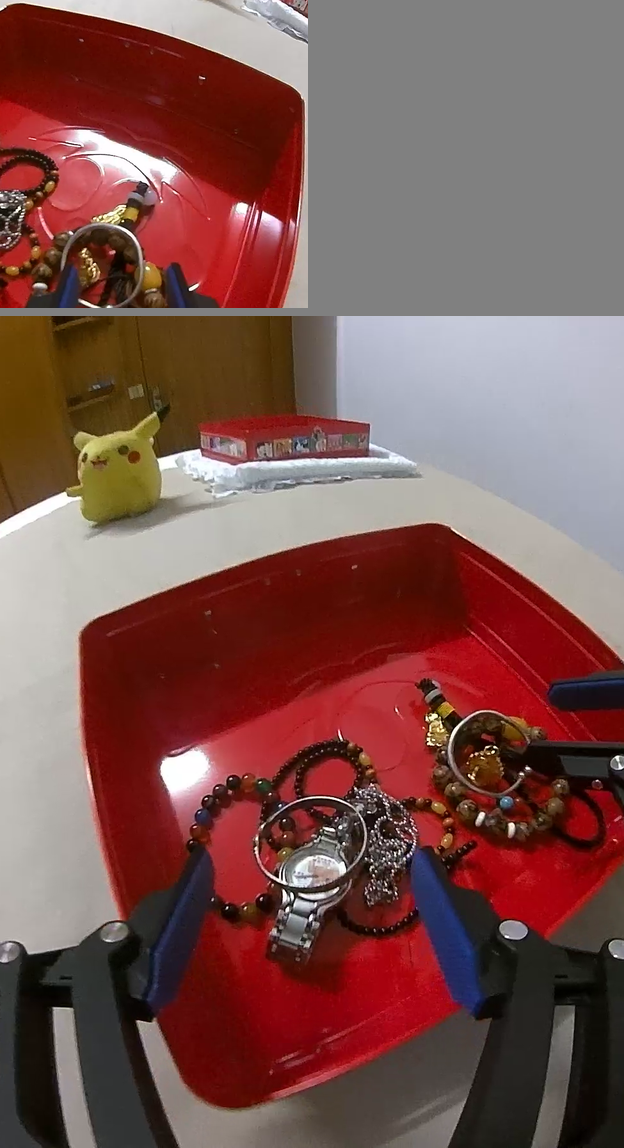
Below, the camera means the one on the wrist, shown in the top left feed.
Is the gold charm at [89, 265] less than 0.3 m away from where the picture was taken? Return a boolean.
true
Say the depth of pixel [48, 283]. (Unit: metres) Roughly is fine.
0.14
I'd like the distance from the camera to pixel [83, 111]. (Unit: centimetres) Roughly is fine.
24
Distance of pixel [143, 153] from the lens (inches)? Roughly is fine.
9
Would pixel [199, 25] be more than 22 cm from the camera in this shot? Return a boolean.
true
